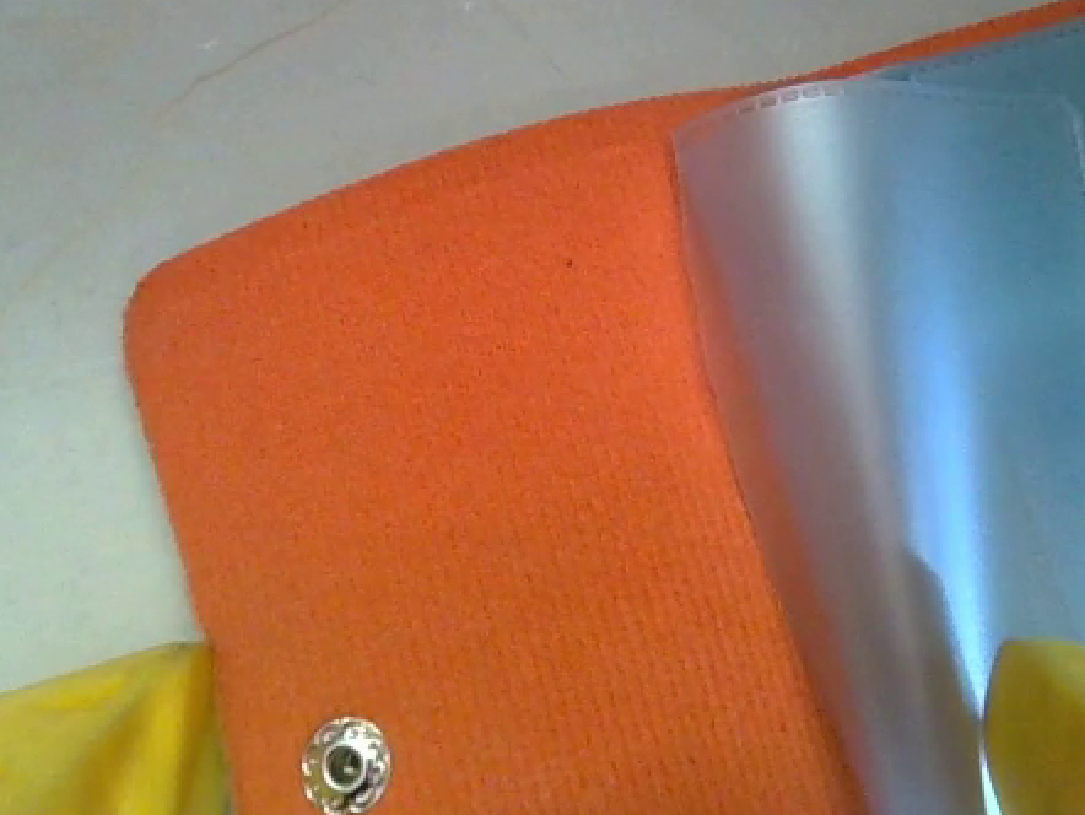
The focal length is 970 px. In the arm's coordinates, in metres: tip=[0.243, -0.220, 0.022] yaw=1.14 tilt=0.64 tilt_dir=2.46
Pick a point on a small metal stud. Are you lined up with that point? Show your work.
Small metal stud: at (347, 764)
Going straight down, the gripper lands at: (606, 694)
Error right in the picture ≈ -0.025 m
Error up in the picture ≈ -0.006 m
Picture right, in the arm's axes = (cos(yaw), sin(yaw)) = (cos(1.14), sin(1.14)) = (0.418, 0.909)
Picture up, in the arm's axes = (-sin(yaw), cos(yaw)) = (-0.909, 0.418)
Move = error right × picture right + error up × picture up = -0.025 × (0.418, 0.909) + (-0.006) × (-0.909, 0.418) = (-0.005, -0.025) m
Target = tip + move = (0.243, -0.220) + (-0.005, -0.025) = (0.238, -0.245) m
Length of the move = √((-0.005)² + (-0.025)²) = 0.025 m
Lined up (within 0.02 m)? 0.025 ≥ 0.02, so no
